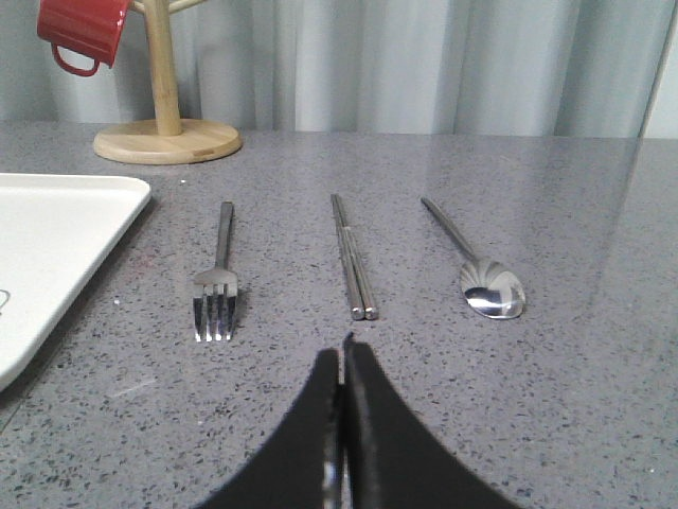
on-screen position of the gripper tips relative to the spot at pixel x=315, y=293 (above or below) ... below
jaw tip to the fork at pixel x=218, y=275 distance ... 19 centimeters
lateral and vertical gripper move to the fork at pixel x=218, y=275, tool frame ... left: 7 centimeters / down: 5 centimeters
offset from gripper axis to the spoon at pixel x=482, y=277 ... right: 8 centimeters / down: 6 centimeters
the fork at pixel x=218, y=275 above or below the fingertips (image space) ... above
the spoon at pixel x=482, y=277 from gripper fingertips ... 22 centimeters
